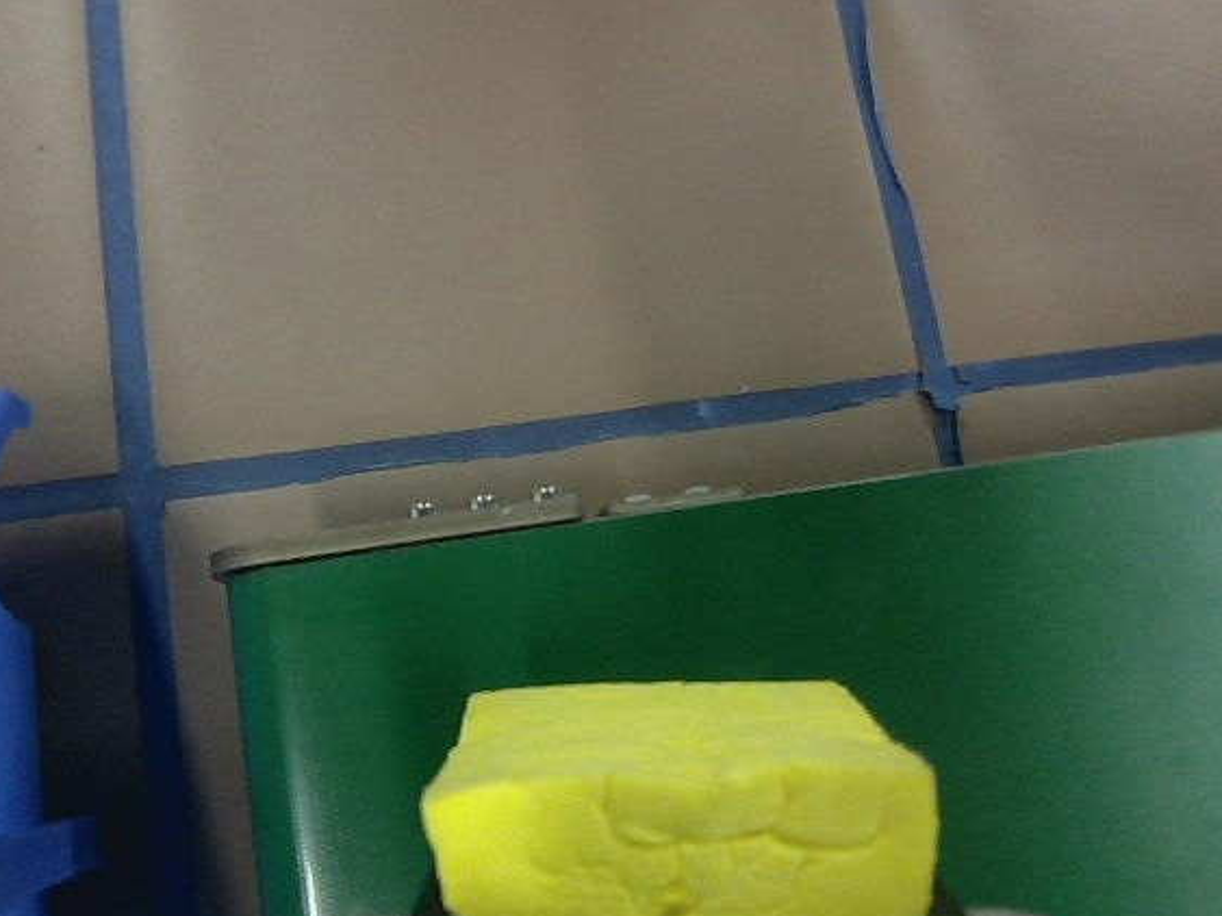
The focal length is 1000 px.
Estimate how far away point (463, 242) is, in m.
0.305
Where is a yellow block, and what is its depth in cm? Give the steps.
Pixel: (671, 849)
Edge pixels: (433, 849), (934, 849)
Span in the image = 934 − 433 = 501 px
Physical span ≈ 6.2 cm
Distance = focal length × physical span / span in the image = 1000 × 6.2 / 501 = 12.4 cm
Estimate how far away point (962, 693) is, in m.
0.226
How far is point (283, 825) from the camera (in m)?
0.206
